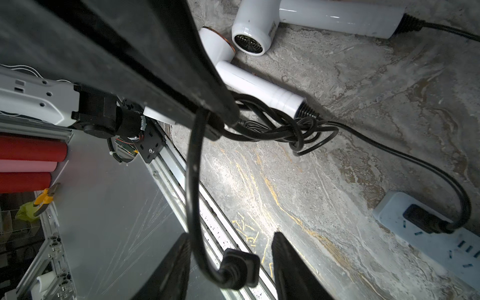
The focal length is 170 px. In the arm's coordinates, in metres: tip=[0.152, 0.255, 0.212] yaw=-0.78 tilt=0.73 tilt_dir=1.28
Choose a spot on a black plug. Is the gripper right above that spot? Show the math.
Black plug: at (424, 220)
Where the gripper would land: (280, 200)
Error right in the image ~ 0.158 m
Error up in the image ~ -0.007 m
Image right, in the arm's axes = (cos(yaw), sin(yaw)) = (cos(-0.78), sin(-0.78)) = (0.711, -0.703)
Image up, in the arm's axes = (-sin(yaw), cos(yaw)) = (0.703, 0.711)
Move = error right * image right + error up * image up = 0.158 * (0.711, -0.703) + (-0.007) * (0.703, 0.711) = (0.107, -0.116) m
New position = tip + move = (0.152, 0.255) + (0.107, -0.116) = (0.259, 0.139) m
Length of the move = sqrt(0.107**2 + (-0.116)**2) = 0.158 m
Lined up (within 0.02 m)? 0.158 >= 0.02, so no
